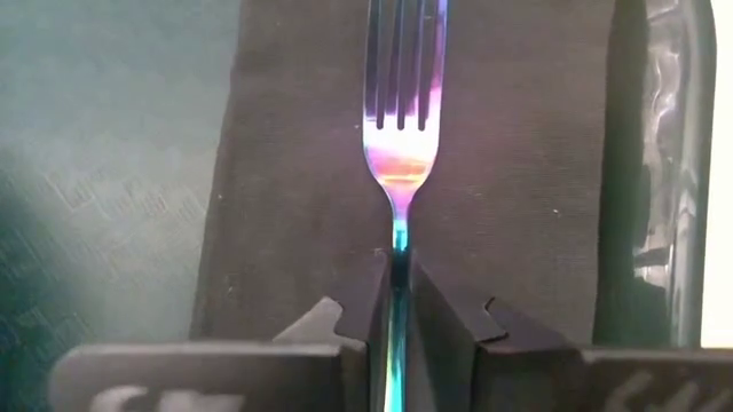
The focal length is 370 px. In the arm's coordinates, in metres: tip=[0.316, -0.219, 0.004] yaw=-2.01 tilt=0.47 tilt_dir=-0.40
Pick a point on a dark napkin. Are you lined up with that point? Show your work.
Dark napkin: pixel (309, 149)
Where the gripper would land: (401, 268)
Gap right in the image ≈ -0.028 m
Gap up in the image ≈ 0.036 m
Image right, in the arm's axes = (cos(yaw), sin(yaw)) = (cos(-2.01), sin(-2.01)) = (-0.425, -0.905)
Image up, in the arm's axes = (-sin(yaw), cos(yaw)) = (0.905, -0.425)
Move = gap right × image right + gap up × image up = -0.028 × (-0.425, -0.905) + 0.036 × (0.905, -0.425) = (0.044, 0.010) m
New position = tip + move = (0.316, -0.219) + (0.044, 0.010) = (0.360, -0.209) m
Distance to move = √(0.044² + 0.010²) = 0.045 m
Lined up (within 0.02 m)? 0.045 ≥ 0.02, so no
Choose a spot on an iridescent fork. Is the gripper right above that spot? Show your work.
Iridescent fork: pixel (400, 136)
Where the gripper would land: (401, 268)
Gap right in the image ≈ 0.000 m
Gap up in the image ≈ 0.041 m
Image right, in the arm's axes = (cos(yaw), sin(yaw)) = (cos(-2.01), sin(-2.01)) = (-0.425, -0.905)
Image up, in the arm's axes = (-sin(yaw), cos(yaw)) = (0.905, -0.425)
Move = gap right × image right + gap up × image up = 0.000 × (-0.425, -0.905) + 0.041 × (0.905, -0.425) = (0.037, -0.017) m
New position = tip + move = (0.316, -0.219) + (0.037, -0.017) = (0.353, -0.236) m
Distance to move = √(0.037² + (-0.017)²) = 0.041 m
Lined up (within 0.02 m)? 0.041 ≥ 0.02, so no
